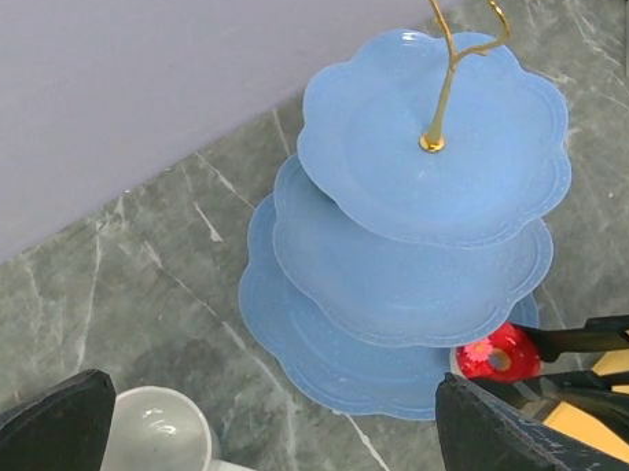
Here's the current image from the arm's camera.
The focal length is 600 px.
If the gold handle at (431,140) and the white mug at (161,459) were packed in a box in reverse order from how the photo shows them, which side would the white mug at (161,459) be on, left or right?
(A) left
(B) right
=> B
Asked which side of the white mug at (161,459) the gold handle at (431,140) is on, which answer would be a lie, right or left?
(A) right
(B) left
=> B
